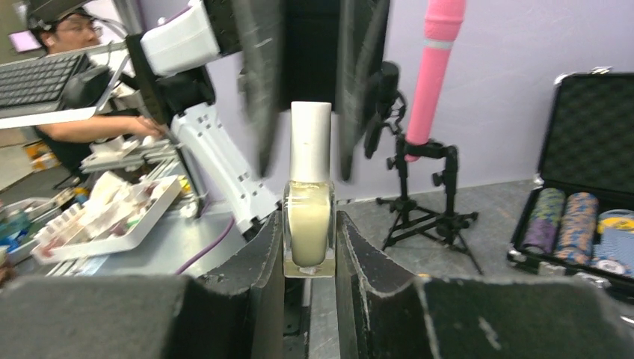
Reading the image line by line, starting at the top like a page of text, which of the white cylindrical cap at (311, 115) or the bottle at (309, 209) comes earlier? The white cylindrical cap.
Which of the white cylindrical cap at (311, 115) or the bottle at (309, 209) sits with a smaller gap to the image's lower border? The bottle.
